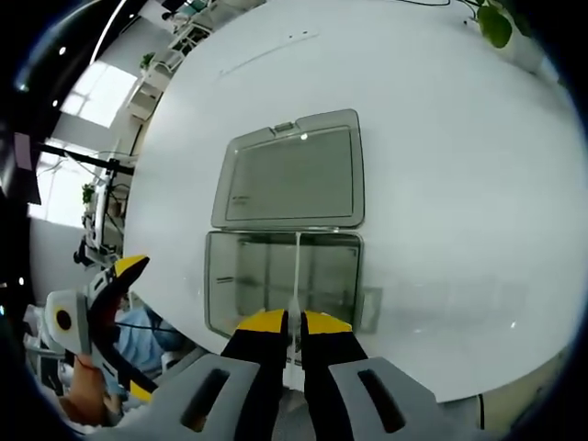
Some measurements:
Question: how far away is the divider at column 296, row 272 from the camera in this shot
Tell me briefly.
Answer: Looks like 18.9 centimetres.

Question: Estimate the true distance between the point at column 432, row 301 and the divider at column 296, row 272. Tell me briefly.
Answer: The distance is about 13.5 centimetres.

Question: Depth check: which is nearer the camera, the point at column 165, row 296 or the point at column 304, row 253? Tell me briefly.
Answer: Should be the point at column 304, row 253.

Question: Judging by depth only, is the point at column 333, row 92 nearer to the viewer than the point at column 401, row 287? Write 1 for yes and 0 for no.
Answer: 0

Question: Tell me the distance between the point at column 198, row 90 and the point at column 401, row 287. Tell me briefly.
Answer: Close to 59.4 centimetres.

Question: Distance from camera to the point at column 421, row 132: does it exceed 9.1 centimetres? Write 1 for yes and 0 for no.
Answer: 1

